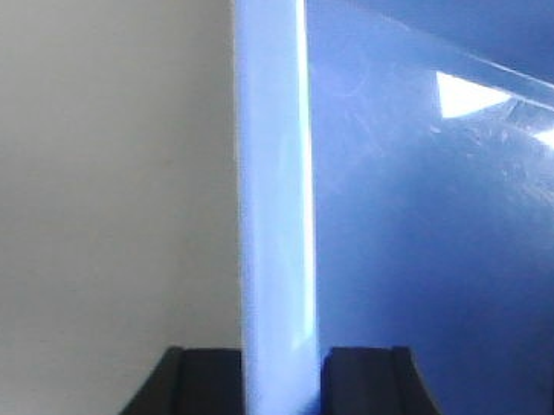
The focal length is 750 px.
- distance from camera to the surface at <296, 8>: 0.120 meters
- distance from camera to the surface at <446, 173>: 0.188 meters
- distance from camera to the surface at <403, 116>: 0.182 meters
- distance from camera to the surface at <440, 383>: 0.186 meters
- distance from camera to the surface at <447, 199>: 0.187 meters
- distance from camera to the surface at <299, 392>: 0.100 meters
